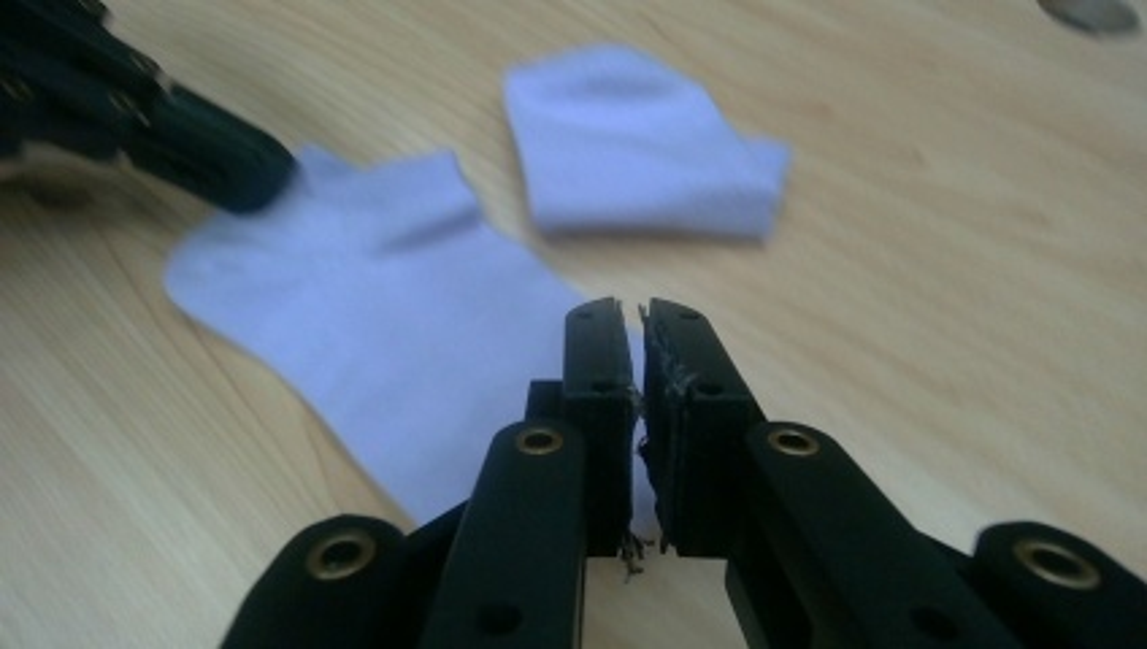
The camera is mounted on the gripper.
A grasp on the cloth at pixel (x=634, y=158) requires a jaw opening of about ten centimetres.
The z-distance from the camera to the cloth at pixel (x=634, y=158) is twenty centimetres.
